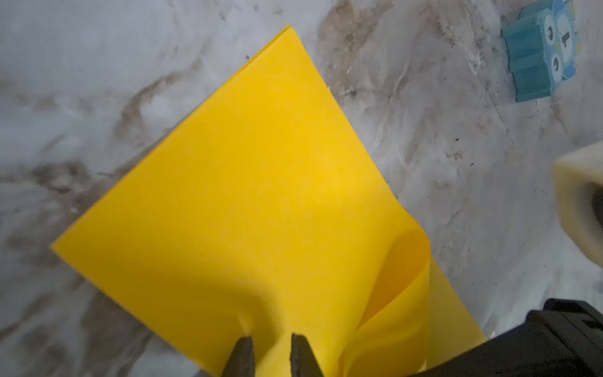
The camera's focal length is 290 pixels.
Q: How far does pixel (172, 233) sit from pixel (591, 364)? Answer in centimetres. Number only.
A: 14.3
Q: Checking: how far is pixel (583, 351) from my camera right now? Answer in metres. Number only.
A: 0.115
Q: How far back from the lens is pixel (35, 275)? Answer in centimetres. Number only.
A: 6.4
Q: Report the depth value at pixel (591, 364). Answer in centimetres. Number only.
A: 10.9
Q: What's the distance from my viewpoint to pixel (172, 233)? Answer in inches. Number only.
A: 3.2
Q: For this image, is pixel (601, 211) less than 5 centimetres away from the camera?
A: No
